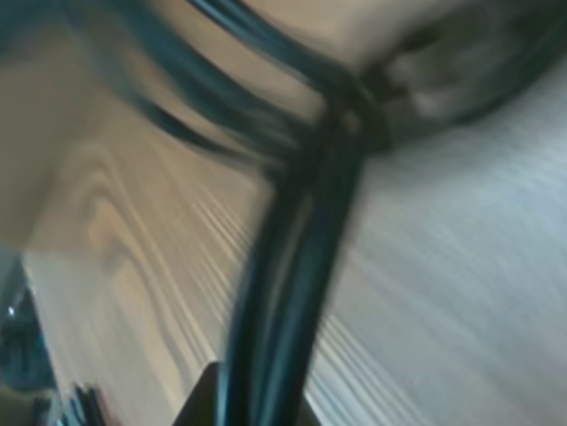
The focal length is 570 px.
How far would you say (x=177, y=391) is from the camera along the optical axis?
1.438 feet

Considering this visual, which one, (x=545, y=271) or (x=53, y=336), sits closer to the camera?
(x=545, y=271)

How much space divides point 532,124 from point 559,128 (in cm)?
1.3

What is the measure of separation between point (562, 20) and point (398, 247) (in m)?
0.137

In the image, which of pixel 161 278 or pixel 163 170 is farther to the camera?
pixel 163 170

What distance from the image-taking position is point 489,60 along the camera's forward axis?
11.67 inches

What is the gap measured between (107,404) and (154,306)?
107mm

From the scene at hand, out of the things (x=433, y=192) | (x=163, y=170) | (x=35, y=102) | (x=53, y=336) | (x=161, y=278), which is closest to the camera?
(x=433, y=192)

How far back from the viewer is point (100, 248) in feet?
2.060

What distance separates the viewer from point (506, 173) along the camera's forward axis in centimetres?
27.4

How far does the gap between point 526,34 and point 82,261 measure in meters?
0.535

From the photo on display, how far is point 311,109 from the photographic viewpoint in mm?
385

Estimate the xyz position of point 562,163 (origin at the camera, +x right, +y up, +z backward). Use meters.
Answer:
(0.122, 0.022, -0.255)

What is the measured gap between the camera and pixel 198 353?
431mm

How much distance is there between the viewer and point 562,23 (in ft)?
0.885

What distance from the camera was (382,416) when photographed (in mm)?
292

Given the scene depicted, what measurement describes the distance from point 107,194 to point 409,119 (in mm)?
428

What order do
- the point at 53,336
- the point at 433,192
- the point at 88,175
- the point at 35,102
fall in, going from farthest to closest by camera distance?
the point at 35,102, the point at 88,175, the point at 53,336, the point at 433,192

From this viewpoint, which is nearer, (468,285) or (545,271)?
(545,271)

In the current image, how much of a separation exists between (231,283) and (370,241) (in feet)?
0.436

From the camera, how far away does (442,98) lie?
31.4 centimetres

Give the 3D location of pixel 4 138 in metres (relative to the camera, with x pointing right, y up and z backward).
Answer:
(-0.401, 0.106, -0.783)

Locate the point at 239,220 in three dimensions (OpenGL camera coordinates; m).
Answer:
(-0.034, -0.006, -0.431)
